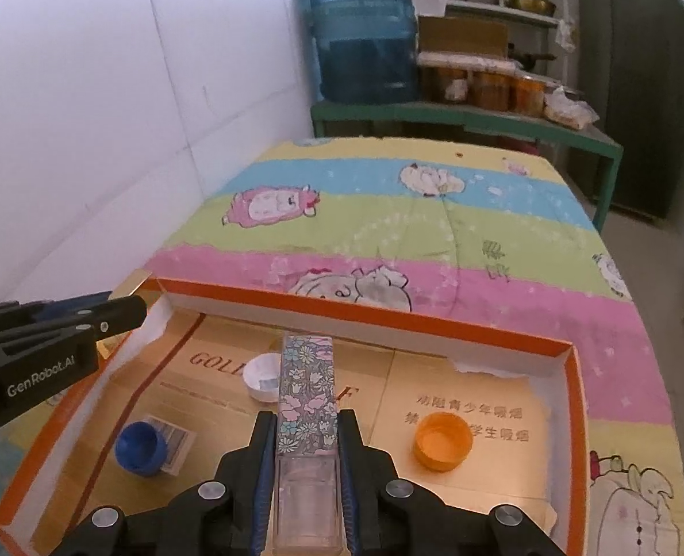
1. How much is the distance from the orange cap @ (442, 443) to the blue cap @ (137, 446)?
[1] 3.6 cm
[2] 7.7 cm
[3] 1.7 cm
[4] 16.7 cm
4
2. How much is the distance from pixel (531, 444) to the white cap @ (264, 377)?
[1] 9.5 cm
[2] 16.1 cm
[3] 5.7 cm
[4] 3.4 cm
2
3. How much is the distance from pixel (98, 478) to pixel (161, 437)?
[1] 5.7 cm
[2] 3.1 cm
1
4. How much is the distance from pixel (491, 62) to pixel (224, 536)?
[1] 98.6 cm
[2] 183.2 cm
1
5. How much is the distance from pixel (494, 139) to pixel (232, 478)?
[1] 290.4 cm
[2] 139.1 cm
2
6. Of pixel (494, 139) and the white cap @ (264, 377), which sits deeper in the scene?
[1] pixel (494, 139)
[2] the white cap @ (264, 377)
1
